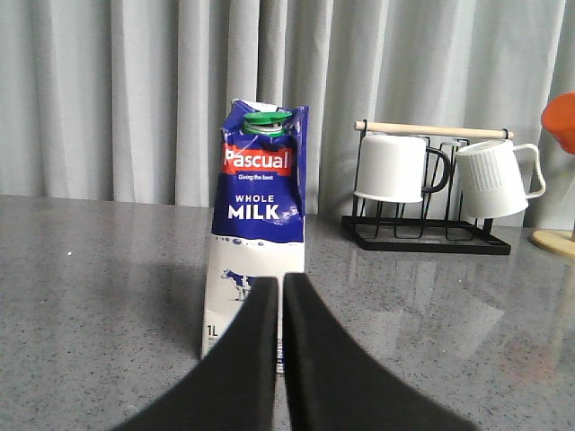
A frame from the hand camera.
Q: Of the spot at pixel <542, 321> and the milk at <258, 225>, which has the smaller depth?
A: The milk at <258, 225>
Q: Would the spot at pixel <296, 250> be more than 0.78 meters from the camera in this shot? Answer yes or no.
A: No
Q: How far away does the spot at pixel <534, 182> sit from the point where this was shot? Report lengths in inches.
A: 25.5 inches
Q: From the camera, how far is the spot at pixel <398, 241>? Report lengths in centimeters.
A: 65.2 centimeters
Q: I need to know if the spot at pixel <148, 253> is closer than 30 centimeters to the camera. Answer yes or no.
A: No
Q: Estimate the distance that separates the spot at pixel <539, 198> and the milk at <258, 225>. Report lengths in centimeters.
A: 70.0 centimeters
